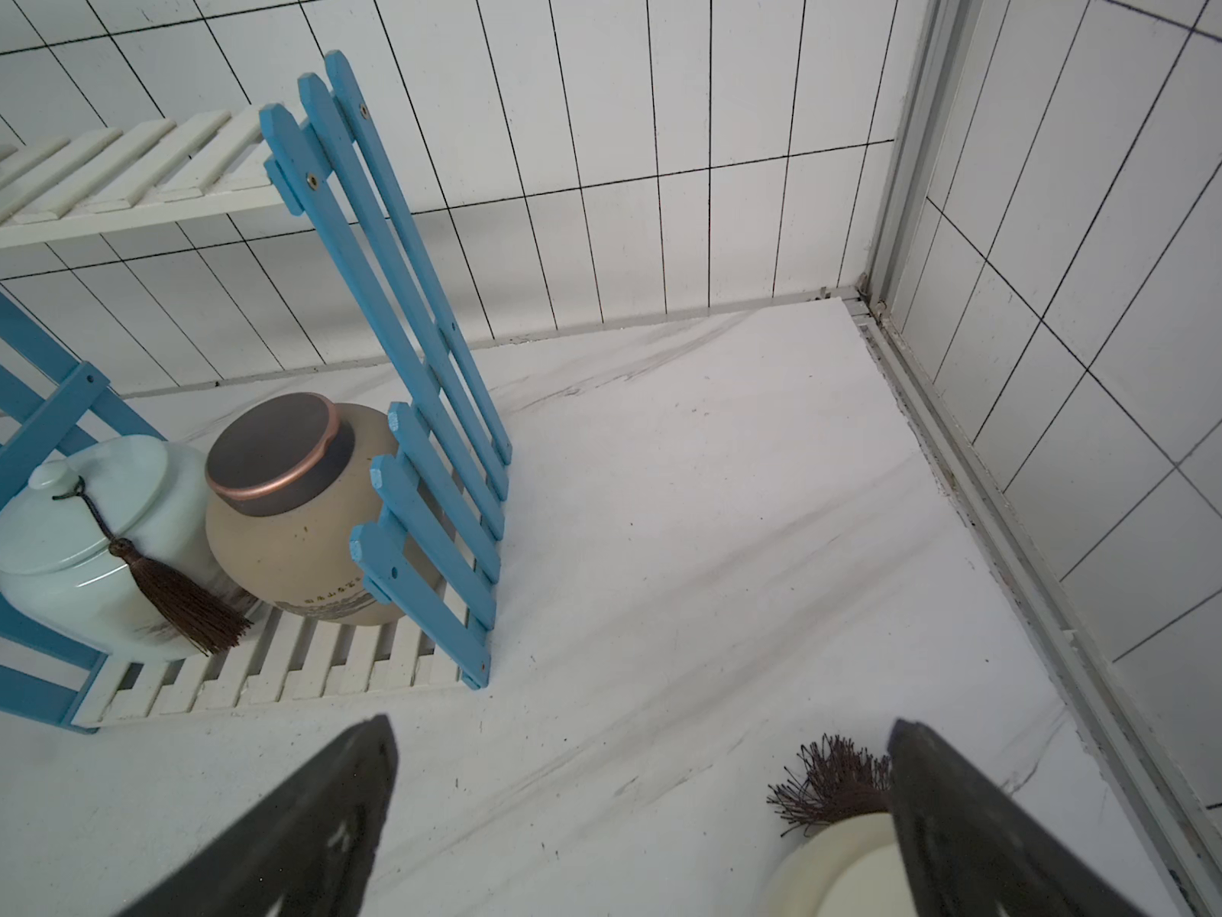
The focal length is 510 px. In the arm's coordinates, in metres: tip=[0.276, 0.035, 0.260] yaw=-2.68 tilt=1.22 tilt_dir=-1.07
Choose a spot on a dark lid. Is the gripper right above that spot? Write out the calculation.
Dark lid: at (285, 447)
Where the gripper would land: (684, 896)
Error right in the image ≈ -0.205 m
Error up in the image ≈ 0.165 m
Image right, in the arm's axes = (cos(yaw), sin(yaw)) = (cos(-2.68), sin(-2.68)) = (-0.895, -0.445)
Image up, in the arm's axes = (-sin(yaw), cos(yaw)) = (0.445, -0.895)
Move = error right * image right + error up * image up = -0.205 * (-0.895, -0.445) + 0.165 * (0.445, -0.895) = (0.257, -0.056) m
New position = tip + move = (0.276, 0.035) + (0.257, -0.056) = (0.533, -0.021) m
Distance to move = sqrt(0.257^2 + (-0.056)^2) = 0.263 m
Lined up (within 0.02 m)? 0.263 >= 0.02, so no
